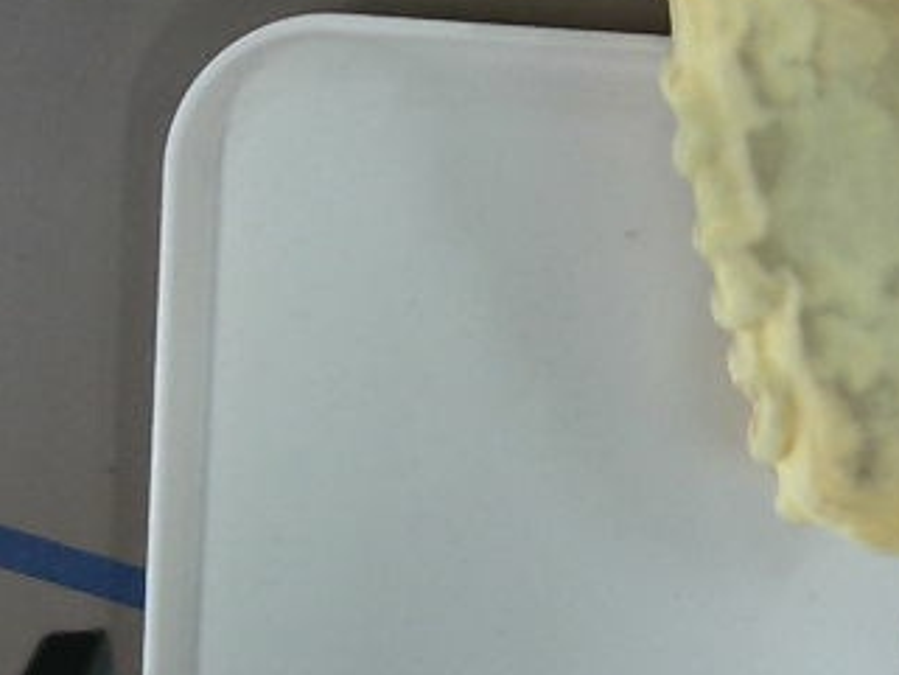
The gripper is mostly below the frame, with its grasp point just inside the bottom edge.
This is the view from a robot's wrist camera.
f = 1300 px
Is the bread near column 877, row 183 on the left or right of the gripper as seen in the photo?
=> Right.
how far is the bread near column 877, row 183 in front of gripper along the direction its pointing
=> It's 0.079 m.
